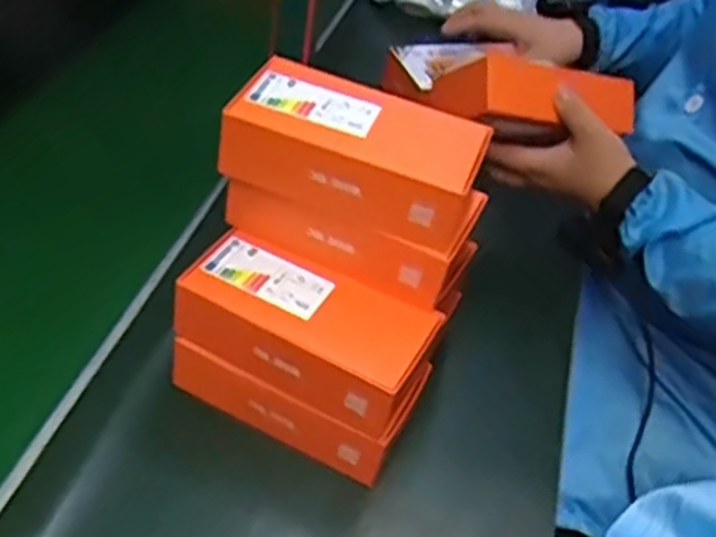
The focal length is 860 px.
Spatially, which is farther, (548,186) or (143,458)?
(548,186)

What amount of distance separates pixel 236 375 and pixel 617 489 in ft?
1.492

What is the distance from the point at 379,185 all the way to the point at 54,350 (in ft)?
1.832

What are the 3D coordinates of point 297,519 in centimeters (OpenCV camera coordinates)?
(-4.5, 18.6, 63.8)

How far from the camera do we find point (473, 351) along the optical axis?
77.7 centimetres

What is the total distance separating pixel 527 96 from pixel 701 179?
0.596 ft

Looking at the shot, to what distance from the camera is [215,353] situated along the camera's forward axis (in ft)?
2.166

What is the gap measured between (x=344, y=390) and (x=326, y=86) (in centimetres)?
23.7

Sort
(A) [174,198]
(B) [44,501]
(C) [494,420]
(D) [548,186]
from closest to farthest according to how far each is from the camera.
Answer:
(B) [44,501], (C) [494,420], (D) [548,186], (A) [174,198]

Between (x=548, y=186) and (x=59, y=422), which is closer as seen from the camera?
(x=59, y=422)

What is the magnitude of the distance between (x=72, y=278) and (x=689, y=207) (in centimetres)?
66.6

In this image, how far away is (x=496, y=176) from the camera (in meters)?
0.876

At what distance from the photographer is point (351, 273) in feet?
2.219

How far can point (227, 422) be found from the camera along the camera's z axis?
26.95 inches

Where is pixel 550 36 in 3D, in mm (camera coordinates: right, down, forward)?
(235, -284, 1064)

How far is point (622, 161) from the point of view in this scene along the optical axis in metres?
0.808

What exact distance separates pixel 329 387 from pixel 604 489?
41.2 centimetres

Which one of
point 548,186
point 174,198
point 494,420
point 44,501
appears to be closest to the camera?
point 44,501

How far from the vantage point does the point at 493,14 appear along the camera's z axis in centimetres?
112.2

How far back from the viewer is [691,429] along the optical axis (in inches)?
36.03

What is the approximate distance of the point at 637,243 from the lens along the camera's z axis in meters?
0.795

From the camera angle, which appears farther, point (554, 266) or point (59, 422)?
point (554, 266)

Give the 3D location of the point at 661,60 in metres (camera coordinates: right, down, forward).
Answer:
(0.340, -0.233, 0.980)
